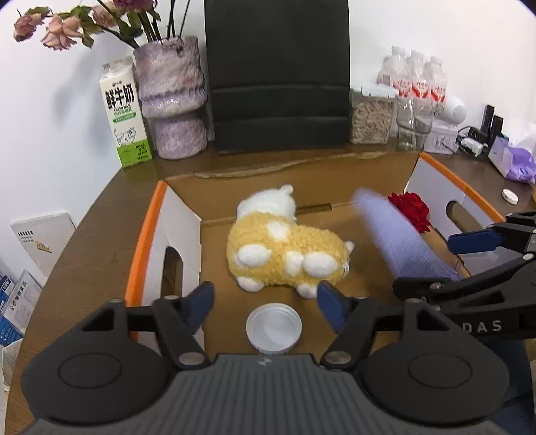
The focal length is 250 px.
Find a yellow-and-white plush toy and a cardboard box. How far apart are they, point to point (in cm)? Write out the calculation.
Yellow-and-white plush toy: pixel (285, 248), depth ~ 19.1 cm
Cardboard box: pixel (147, 234), depth ~ 17.8 cm
Gap across the image ~ 10.6 cm
Depth gap = 19.1 - 17.8 = 1.3 cm
Straight-line distance = sqrt(gap across the image**2 + depth gap**2) = sqrt(10.6**2 + 1.3**2) = 10.7 cm
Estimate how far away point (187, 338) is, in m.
0.069
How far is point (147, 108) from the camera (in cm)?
39.2
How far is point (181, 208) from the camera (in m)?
0.251
